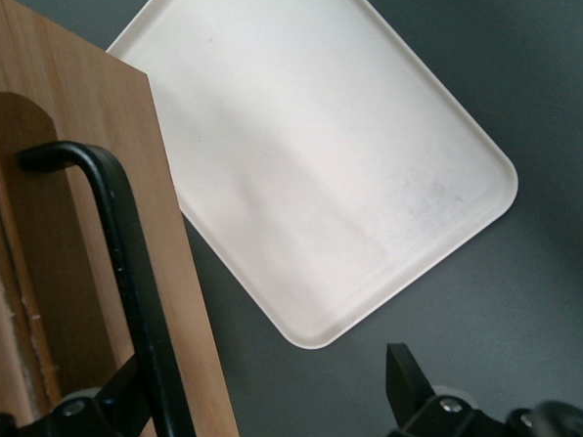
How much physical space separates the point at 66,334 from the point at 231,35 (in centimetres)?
33.3

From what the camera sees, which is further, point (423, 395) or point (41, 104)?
point (41, 104)

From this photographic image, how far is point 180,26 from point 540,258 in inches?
16.31

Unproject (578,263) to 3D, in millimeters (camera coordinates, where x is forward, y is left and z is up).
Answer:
(327, -254, -40)

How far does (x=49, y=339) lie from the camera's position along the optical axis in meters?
0.124

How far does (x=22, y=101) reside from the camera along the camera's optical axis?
0.460 feet

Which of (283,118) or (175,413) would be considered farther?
(283,118)

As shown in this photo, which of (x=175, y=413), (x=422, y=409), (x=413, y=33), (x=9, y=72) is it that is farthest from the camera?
(x=413, y=33)

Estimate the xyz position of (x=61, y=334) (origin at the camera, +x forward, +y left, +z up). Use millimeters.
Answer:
(129, 79, -40)

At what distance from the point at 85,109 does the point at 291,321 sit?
284 mm

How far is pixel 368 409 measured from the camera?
1.259 feet

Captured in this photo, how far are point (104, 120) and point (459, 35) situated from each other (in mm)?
303

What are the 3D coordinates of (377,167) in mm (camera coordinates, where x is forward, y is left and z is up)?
(357, -81, 48)

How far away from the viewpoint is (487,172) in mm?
336

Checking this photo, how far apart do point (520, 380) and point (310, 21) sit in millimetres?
394

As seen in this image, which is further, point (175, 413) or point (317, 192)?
point (317, 192)

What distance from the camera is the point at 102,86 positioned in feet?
0.619

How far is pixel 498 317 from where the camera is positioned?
0.347 meters

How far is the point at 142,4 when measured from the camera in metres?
0.395

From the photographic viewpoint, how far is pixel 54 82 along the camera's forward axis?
0.159 meters

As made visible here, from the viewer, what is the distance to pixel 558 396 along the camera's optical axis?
343 mm

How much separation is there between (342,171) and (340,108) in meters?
0.060

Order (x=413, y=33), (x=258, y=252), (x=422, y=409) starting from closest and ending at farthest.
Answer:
(x=422, y=409) → (x=413, y=33) → (x=258, y=252)
